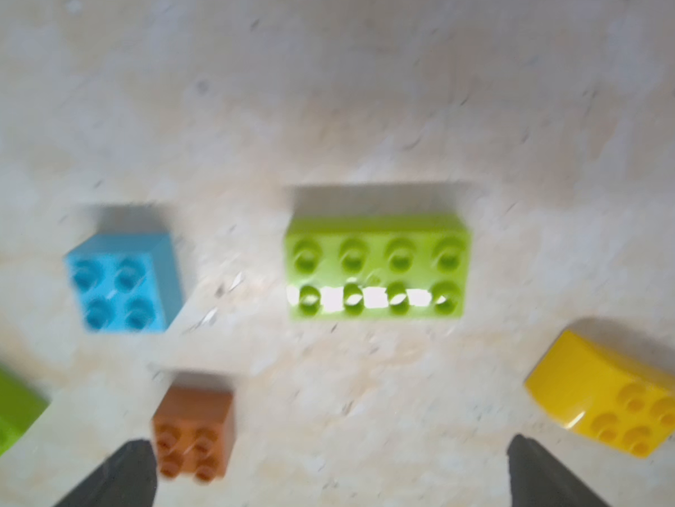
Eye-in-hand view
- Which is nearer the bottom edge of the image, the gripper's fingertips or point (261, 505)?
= Point (261, 505)
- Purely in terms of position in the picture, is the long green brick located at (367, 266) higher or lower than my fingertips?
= Higher
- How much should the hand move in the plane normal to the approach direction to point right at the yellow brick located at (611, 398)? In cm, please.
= 10.9 to the right, 3.5 down
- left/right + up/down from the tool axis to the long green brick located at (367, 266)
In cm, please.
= 1.1 to the right, 1.8 up
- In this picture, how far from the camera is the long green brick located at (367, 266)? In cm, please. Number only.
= 13.0
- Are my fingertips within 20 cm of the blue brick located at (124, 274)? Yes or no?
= Yes
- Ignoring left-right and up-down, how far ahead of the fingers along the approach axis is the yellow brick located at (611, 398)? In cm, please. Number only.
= 4.3
